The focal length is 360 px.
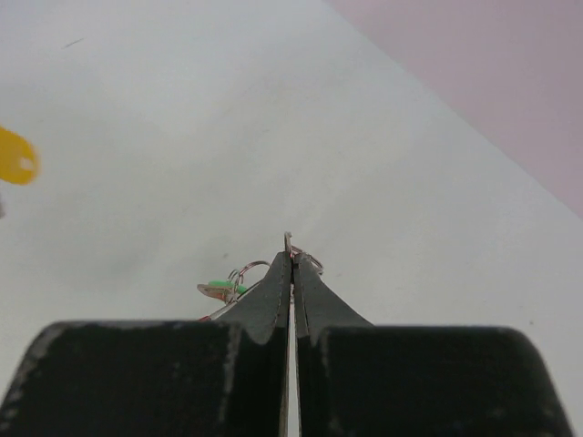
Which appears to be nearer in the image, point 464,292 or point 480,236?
point 464,292

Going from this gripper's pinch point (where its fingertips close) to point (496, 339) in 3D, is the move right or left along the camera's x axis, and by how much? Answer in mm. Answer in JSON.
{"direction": "right", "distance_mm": 20}

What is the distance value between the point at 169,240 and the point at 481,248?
0.402 metres

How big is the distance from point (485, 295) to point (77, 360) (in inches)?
19.88

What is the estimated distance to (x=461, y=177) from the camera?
52.6cm

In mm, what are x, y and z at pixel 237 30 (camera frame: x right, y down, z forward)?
(-88, -286, 531)

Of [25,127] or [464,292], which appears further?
[464,292]

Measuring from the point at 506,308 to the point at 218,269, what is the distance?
36.6 centimetres

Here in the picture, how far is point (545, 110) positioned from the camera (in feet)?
1.628

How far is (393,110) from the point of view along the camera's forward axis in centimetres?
54.7

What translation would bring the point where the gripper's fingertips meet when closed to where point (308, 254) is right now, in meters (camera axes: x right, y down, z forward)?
(0.016, 0.022, 0.267)

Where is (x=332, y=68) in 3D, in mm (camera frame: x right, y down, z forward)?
(56, -236, 551)

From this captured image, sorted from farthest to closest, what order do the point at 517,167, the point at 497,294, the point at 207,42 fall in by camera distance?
the point at 517,167, the point at 207,42, the point at 497,294

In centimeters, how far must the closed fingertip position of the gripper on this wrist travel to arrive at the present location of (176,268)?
25.8

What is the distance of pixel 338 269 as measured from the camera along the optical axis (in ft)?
1.380

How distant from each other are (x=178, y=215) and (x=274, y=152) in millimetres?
147

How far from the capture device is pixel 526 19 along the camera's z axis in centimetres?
44.5

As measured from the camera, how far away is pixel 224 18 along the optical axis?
21.03 inches

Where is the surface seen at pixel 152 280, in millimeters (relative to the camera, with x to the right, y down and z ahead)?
(-146, 61, 363)

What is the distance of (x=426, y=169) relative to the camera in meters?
0.515

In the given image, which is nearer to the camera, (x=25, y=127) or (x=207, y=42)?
(x=25, y=127)

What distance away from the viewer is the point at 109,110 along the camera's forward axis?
42.6 cm

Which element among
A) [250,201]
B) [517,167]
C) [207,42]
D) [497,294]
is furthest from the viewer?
[517,167]

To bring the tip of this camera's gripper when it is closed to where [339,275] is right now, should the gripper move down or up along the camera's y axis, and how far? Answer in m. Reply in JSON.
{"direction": "down", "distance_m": 0.047}

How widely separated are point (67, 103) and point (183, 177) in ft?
0.536

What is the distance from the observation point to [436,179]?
20.17 inches

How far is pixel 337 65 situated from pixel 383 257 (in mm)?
315
